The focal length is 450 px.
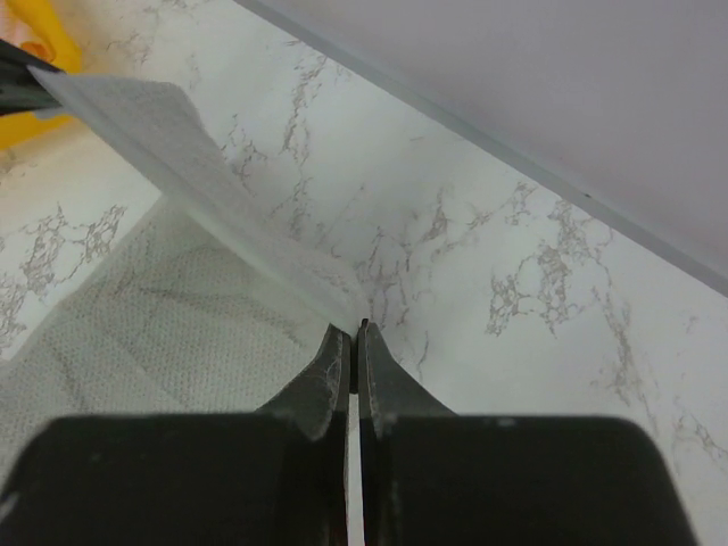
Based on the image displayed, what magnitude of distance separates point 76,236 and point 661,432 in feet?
1.56

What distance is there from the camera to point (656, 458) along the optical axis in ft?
0.11

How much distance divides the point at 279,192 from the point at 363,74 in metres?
0.14

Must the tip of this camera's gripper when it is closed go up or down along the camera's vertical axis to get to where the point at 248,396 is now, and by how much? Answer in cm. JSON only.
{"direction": "down", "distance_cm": 6.9}

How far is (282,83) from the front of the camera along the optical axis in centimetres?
39.9

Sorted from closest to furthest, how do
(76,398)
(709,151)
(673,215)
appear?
1. (709,151)
2. (76,398)
3. (673,215)

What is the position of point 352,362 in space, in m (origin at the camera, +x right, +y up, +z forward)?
(-0.002, -0.022, 0.112)

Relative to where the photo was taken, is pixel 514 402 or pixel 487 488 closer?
pixel 487 488

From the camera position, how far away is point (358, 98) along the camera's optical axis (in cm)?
39.8

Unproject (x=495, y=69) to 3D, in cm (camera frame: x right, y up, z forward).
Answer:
(10.0, 15.3, 33.1)

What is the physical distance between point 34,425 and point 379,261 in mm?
278

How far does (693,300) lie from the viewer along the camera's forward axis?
0.36 metres

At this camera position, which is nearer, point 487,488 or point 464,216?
point 487,488

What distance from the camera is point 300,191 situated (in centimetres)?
37.1

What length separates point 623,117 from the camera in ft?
0.99

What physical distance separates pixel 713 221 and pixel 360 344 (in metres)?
0.34

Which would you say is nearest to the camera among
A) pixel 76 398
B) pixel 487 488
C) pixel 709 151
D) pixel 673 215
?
pixel 487 488

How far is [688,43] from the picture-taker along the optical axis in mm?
241

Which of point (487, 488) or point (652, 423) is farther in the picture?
point (652, 423)

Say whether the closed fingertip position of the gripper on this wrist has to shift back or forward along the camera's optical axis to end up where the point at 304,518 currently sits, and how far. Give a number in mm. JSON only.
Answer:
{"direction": "back", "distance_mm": 98}

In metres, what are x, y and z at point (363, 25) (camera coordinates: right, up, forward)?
(0.001, 0.211, 0.375)

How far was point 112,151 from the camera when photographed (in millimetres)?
374

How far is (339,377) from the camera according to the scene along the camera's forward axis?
98 millimetres

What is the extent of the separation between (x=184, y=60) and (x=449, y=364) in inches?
13.93

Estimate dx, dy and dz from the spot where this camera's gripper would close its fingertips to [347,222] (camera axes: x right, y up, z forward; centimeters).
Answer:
(-1.0, 6.3, 21.6)

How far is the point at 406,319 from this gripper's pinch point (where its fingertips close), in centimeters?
20.0

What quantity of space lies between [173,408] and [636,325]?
361 mm
